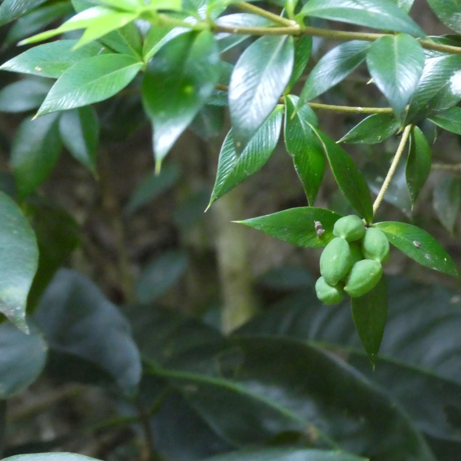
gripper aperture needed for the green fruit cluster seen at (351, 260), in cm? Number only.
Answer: 2.1
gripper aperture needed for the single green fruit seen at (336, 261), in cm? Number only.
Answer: 1.1
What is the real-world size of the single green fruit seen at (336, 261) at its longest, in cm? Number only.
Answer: 1.6
